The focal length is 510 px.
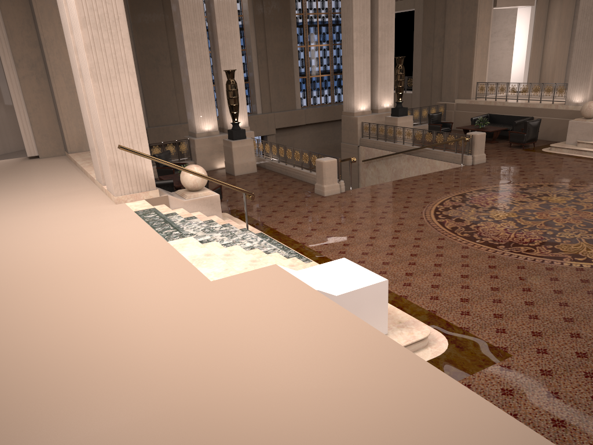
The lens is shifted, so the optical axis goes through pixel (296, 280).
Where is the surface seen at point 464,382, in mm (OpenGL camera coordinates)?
(1670, -1002, -5064)

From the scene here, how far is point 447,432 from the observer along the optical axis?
3.03 metres

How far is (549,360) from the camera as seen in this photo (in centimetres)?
532

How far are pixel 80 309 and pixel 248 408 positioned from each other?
2.39 metres

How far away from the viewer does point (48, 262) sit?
6130mm

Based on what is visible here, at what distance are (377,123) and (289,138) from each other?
292 inches

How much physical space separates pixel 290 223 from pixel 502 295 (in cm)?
462

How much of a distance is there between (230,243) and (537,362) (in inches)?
163

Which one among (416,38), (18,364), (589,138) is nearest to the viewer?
(18,364)

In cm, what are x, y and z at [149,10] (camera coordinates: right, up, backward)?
(-563, 1038, -1956)

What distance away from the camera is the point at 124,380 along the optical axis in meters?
3.73

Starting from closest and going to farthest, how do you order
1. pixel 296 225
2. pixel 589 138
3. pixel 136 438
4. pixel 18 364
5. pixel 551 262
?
pixel 136 438 < pixel 18 364 < pixel 551 262 < pixel 296 225 < pixel 589 138

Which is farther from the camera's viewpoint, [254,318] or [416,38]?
[416,38]

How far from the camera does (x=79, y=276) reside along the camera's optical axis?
5.66 metres

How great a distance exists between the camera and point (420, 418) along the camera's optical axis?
3156mm

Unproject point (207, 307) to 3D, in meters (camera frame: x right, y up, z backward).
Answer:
(-0.83, -0.25, -4.75)

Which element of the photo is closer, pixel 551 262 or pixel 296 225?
pixel 551 262

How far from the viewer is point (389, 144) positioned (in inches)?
653

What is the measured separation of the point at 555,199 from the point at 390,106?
9332 mm

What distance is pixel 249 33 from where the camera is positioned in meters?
21.9

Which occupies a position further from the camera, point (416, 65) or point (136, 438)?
point (416, 65)

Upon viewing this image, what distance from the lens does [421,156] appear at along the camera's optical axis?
15411mm

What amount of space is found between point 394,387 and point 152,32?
20406 millimetres
